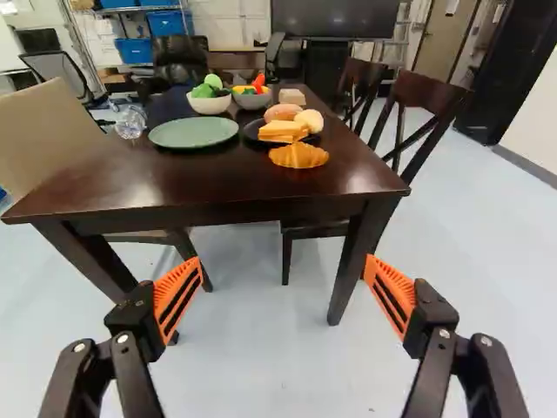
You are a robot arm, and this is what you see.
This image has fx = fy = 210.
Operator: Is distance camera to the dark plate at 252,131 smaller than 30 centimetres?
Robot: No.
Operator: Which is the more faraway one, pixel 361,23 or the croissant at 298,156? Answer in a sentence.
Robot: Out of pixel 361,23 and the croissant at 298,156, the one further from the camera is pixel 361,23.
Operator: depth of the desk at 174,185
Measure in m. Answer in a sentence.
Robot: The range from the camera to the desk at 174,185 is 0.431 metres.
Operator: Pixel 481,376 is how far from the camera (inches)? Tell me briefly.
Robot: From the lens, pixel 481,376 is about 3.6 inches away.
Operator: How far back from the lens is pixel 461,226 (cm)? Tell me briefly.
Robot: Looking through the camera, pixel 461,226 is about 141.4 centimetres away.
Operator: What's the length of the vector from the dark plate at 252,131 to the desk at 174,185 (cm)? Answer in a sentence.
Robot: As the crow flies, the dark plate at 252,131 to the desk at 174,185 is 31.3 centimetres.
